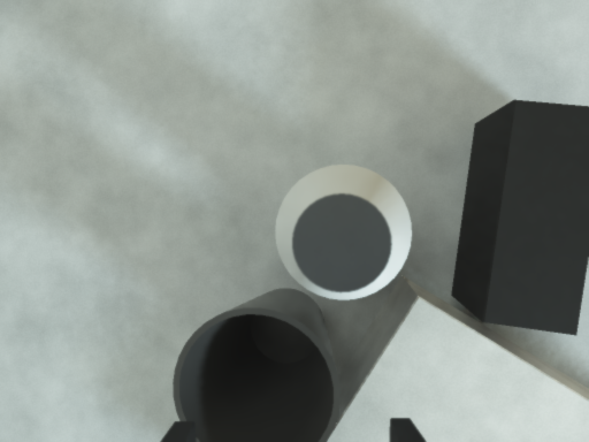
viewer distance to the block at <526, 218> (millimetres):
216
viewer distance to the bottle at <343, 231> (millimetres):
132
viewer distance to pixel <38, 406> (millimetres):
323
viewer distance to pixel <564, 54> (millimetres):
273
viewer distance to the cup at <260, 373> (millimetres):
276
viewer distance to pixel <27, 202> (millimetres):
318
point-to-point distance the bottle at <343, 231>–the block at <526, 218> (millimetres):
130
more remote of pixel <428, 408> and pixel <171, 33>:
pixel <171, 33>
